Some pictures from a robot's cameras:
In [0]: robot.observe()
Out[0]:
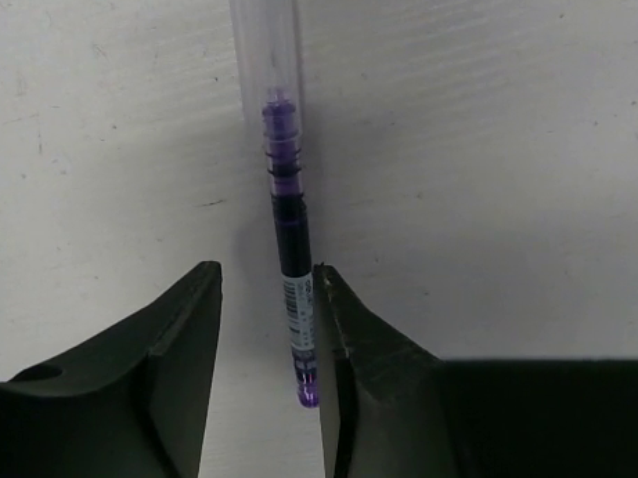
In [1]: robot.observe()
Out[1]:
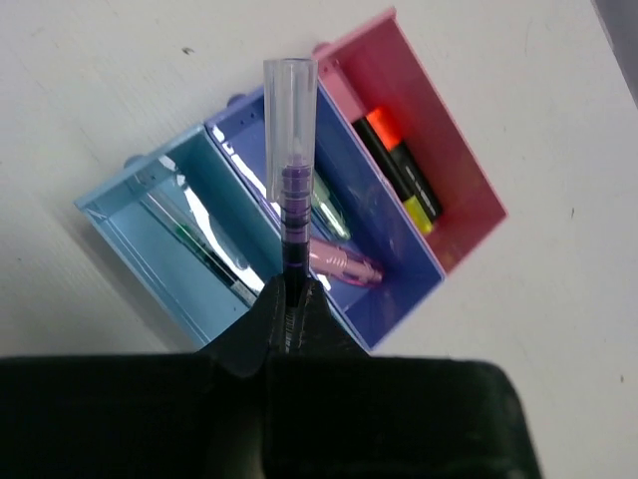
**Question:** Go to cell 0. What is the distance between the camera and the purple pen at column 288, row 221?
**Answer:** Roughly 15.4 cm.

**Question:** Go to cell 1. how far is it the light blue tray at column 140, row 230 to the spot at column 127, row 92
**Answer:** I get 9.3 cm.

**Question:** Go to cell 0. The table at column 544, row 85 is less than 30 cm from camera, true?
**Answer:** yes

